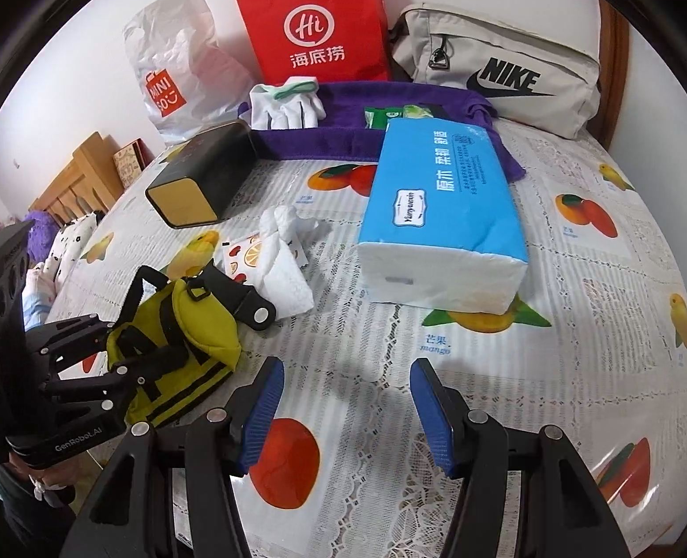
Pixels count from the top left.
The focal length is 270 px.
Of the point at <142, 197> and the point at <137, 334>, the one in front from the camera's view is the point at <137, 334>.
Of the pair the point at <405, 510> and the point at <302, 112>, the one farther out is the point at <302, 112>.
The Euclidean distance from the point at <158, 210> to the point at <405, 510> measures 33.4 cm.
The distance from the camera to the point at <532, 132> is 28.8 cm.
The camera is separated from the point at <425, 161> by 15.5 cm.
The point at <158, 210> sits 24.1 cm from the camera.
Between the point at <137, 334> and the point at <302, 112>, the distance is 32.2 cm.
